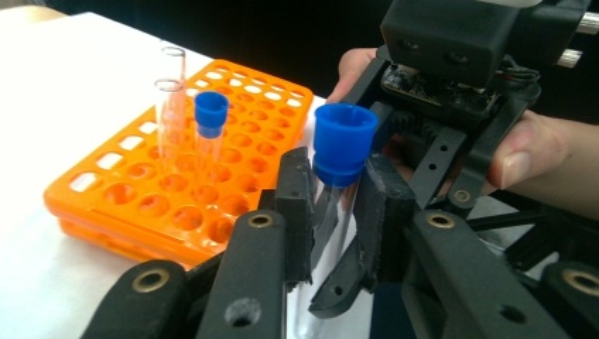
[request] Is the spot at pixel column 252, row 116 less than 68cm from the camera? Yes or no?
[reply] yes
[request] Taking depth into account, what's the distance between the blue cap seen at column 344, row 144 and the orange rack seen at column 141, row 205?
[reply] 15.1cm
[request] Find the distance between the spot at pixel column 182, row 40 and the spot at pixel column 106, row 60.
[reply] 86.4cm
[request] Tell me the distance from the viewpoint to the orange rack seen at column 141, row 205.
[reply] 18.7cm
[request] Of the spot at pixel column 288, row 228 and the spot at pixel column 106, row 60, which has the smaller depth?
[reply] the spot at pixel column 288, row 228
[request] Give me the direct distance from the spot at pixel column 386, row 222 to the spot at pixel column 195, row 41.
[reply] 122.8cm
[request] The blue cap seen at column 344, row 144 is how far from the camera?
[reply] 8.8cm
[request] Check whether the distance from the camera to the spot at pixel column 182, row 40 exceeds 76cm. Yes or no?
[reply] yes
